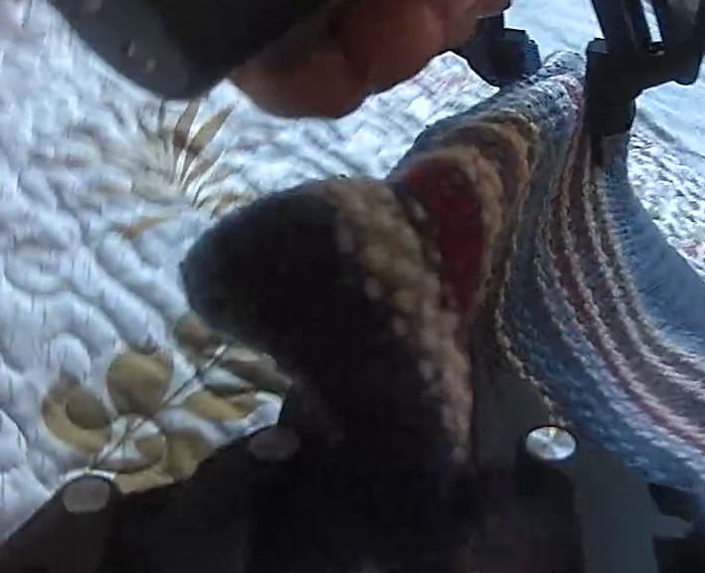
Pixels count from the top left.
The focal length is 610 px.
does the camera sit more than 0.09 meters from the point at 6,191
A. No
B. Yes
B

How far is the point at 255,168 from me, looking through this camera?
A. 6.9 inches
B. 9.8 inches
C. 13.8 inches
B

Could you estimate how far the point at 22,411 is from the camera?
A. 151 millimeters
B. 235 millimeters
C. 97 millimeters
A

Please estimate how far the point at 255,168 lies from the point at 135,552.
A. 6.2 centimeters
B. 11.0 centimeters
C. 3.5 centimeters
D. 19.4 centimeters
D

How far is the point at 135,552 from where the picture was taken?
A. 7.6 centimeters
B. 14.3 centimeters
A

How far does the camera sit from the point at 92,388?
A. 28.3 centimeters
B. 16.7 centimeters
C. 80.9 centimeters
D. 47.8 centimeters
B

